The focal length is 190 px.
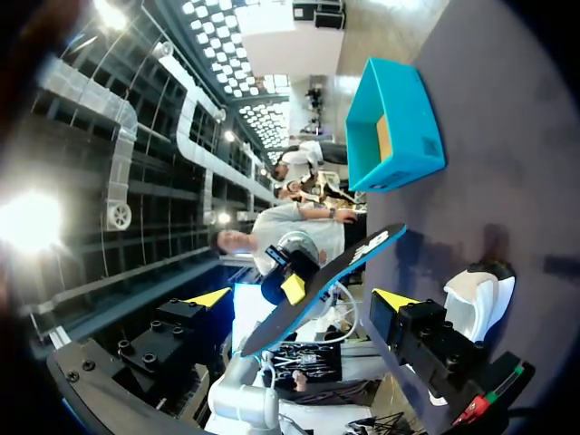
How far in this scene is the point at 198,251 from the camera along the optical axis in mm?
5554

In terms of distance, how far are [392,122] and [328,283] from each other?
1.075 feet

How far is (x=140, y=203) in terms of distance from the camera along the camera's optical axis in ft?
10.21

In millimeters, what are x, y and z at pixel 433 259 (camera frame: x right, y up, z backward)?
(312, -88, -373)

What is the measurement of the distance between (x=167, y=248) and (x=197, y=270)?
4.127 feet

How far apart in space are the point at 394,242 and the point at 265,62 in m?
5.98

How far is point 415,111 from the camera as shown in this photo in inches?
12.40

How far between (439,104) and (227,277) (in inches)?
286.21

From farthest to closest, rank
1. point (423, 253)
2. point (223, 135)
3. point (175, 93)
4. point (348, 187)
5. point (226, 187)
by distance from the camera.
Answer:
point (226, 187) > point (223, 135) > point (175, 93) > point (348, 187) > point (423, 253)

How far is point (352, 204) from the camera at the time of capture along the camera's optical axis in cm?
246.2

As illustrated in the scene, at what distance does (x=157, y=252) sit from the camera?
3.71m

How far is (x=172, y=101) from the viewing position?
3.25 m

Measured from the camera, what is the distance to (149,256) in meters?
3.45

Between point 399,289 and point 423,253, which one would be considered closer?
point 423,253

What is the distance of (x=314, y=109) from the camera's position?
606.4 cm

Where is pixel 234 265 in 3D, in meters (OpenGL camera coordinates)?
(-2.470, -1.557, -6.456)

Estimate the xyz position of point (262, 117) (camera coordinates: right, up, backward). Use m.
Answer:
(-1.604, 4.181, -6.634)

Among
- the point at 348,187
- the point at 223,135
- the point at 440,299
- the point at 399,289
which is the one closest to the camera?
the point at 440,299

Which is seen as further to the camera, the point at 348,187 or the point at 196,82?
the point at 196,82

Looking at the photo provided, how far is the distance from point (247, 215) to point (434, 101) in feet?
24.72

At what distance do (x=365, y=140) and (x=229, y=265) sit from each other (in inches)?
258.25

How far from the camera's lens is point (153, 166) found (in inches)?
129.06

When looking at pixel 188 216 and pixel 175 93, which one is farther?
pixel 188 216
